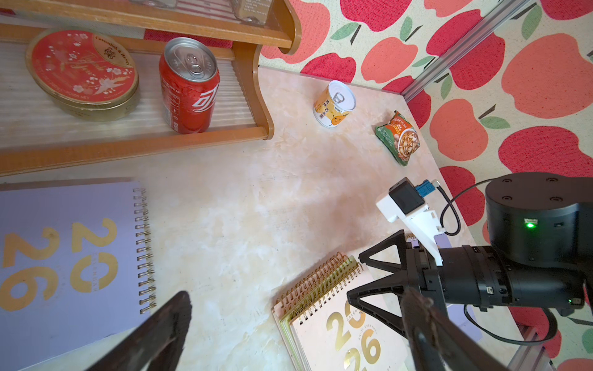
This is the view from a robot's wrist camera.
sideways move to the red cola can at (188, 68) ... Left: 11.4 centimetres
lateral and vertical TCP move to the round tin at (81, 67) ... Left: 24.9 centimetres and up: 9.0 centimetres
gripper advance needed to reach the round tin at (81, 67) ... 21.3 centimetres
vertical TCP jog to the red cola can in wrist frame ... Up: 8.9 centimetres
